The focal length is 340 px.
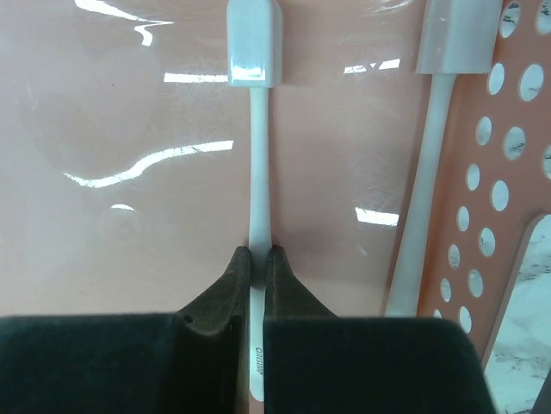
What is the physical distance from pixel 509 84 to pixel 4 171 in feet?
0.636

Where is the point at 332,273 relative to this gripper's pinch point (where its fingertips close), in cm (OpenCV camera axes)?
(3.0, 0.9, 0.2)

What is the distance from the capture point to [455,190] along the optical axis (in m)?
0.118

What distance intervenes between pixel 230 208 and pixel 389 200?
0.214 ft

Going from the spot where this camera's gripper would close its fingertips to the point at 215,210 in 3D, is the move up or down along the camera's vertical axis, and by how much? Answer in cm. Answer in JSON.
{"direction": "up", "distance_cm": 1.9}

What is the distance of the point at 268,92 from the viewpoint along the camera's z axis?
0.402 feet

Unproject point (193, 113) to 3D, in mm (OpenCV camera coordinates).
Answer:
(-32, -37, 128)

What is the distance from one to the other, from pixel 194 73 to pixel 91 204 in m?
0.077

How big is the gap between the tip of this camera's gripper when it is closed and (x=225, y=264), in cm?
2.1

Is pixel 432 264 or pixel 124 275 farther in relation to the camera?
pixel 124 275

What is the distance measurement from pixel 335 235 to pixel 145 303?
103mm

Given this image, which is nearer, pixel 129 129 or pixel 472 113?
pixel 472 113

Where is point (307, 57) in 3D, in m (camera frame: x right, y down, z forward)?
(0.010, -0.052, 0.116)

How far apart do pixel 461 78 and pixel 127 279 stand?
0.165 metres

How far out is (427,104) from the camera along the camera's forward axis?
11.6cm

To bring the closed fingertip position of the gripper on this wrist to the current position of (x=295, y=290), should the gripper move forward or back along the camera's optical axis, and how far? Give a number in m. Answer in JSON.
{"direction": "back", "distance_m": 0.056}

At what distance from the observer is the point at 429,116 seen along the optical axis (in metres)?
0.115

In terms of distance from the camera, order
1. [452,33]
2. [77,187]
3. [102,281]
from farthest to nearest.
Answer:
[102,281] > [77,187] > [452,33]

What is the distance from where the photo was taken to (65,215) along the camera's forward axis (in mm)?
154

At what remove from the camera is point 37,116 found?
0.136 metres

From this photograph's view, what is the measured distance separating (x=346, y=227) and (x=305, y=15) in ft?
0.262

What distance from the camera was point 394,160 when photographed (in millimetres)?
126

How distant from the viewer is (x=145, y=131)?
5.26 inches

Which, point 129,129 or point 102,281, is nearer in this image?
point 129,129

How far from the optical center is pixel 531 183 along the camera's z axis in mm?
82

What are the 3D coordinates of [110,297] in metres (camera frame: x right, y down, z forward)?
(-0.086, 0.045, 0.172)

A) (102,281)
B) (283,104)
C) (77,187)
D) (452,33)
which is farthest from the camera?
(102,281)
